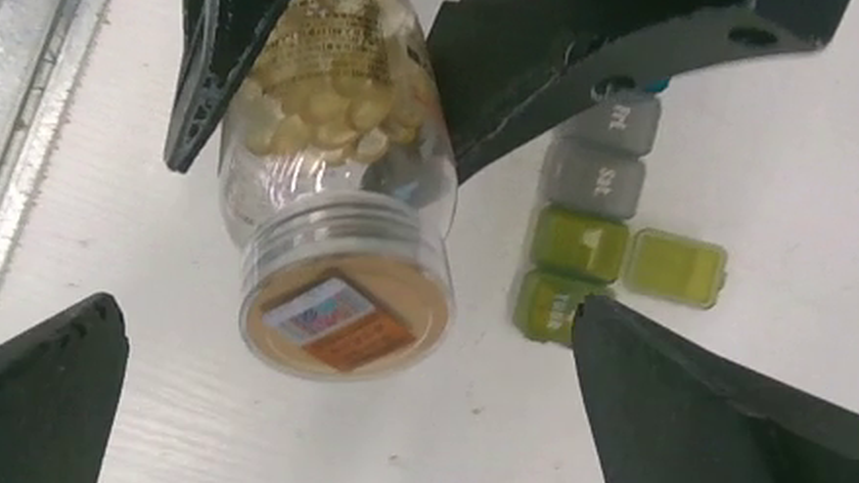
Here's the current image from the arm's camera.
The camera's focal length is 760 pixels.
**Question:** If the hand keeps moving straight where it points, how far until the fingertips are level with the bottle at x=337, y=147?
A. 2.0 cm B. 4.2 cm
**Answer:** A

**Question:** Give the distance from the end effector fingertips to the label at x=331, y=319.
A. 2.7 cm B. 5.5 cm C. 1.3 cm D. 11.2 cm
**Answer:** C

